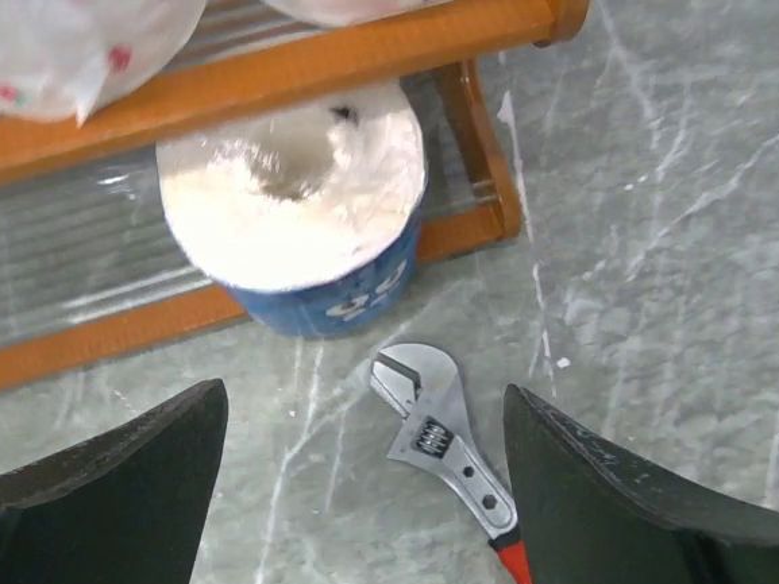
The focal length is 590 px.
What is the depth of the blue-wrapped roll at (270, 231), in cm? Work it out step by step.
True size ≈ 9.5 cm
Opposite edges: (185, 255), (424, 189)
Size in pixels = √((424 − 185)² + (255 − 189)²) = 248 px
Distance = focal length × true size ÷ size in pixels = 590 × 9.5 ÷ 248 = 22.6 cm
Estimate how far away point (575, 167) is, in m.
0.370
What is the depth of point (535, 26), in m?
0.206
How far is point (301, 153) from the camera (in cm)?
22.6
